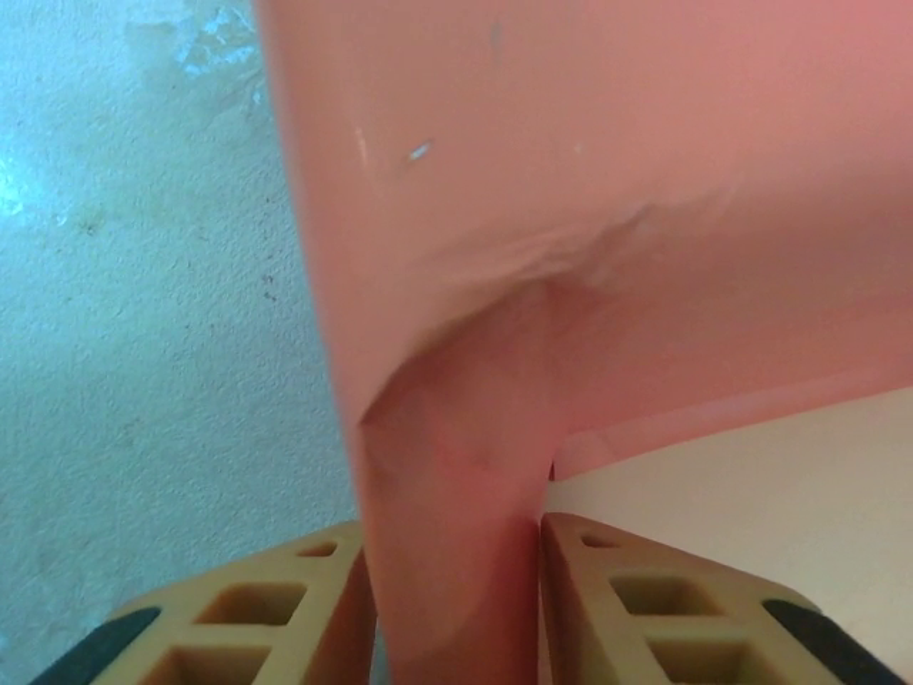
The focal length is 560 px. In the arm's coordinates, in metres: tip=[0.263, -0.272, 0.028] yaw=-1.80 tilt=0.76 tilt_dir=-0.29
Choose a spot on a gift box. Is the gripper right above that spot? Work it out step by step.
Gift box: pixel (771, 500)
Going straight down, the gripper lands at: (451, 539)
Error right in the picture ≈ 0.063 m
Error up in the picture ≈ 0.007 m
Picture right, in the arm's axes = (cos(yaw), sin(yaw)) = (cos(-1.80), sin(-1.80)) = (-0.227, -0.974)
Picture up, in the arm's axes = (-sin(yaw), cos(yaw)) = (0.974, -0.227)
Move = error right * picture right + error up * picture up = 0.063 * (-0.227, -0.974) + 0.007 * (0.974, -0.227) = (-0.007, -0.063) m
New position = tip + move = (0.263, -0.272) + (-0.007, -0.063) = (0.256, -0.335) m
Length of the move = sqrt((-0.007)^2 + (-0.063)^2) = 0.063 m
Lined up (within 0.02 m)? 0.063 >= 0.02, so no
